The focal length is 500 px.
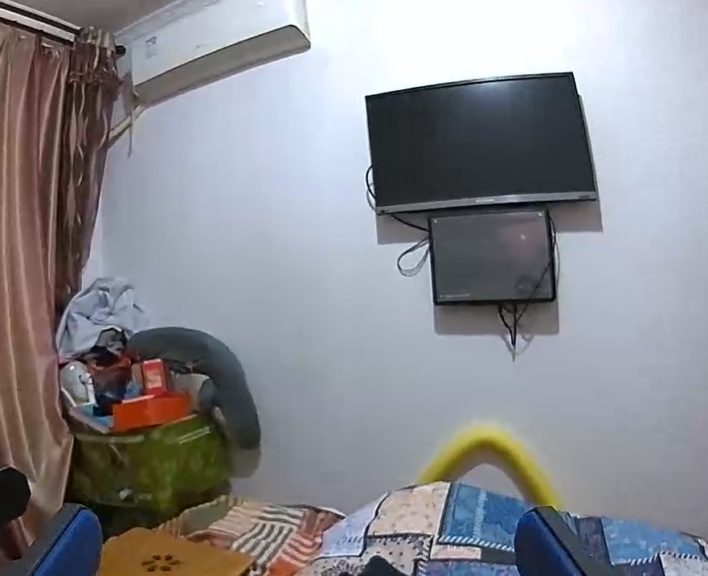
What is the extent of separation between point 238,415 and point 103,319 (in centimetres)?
77.2

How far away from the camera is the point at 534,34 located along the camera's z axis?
5.116ft

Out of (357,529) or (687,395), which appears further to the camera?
(687,395)

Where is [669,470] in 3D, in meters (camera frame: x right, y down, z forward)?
(1.099, 0.558, 1.371)

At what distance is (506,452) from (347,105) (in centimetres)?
136.0

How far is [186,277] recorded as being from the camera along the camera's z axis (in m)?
2.027

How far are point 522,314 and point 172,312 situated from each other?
55.60 inches

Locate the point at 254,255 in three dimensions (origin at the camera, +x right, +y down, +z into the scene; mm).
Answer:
(-385, -132, 1918)

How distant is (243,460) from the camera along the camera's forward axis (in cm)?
190.7

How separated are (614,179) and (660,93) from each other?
0.395m

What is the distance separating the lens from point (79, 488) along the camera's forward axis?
1590 millimetres

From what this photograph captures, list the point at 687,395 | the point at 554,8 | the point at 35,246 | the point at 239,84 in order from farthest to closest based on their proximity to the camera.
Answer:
the point at 239,84
the point at 35,246
the point at 554,8
the point at 687,395

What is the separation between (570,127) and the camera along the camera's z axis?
4.779ft

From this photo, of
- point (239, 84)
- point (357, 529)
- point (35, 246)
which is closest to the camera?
point (357, 529)

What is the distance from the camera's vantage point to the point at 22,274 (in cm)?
163.8

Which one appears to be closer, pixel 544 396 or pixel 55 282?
pixel 544 396

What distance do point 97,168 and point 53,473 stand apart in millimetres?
1413

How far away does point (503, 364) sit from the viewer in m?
1.591

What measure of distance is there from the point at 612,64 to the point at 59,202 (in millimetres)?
2284

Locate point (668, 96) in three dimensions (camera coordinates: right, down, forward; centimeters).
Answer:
(109.8, -71.6, 139.8)

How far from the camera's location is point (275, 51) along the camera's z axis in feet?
6.229

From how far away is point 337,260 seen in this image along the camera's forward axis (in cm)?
180.2
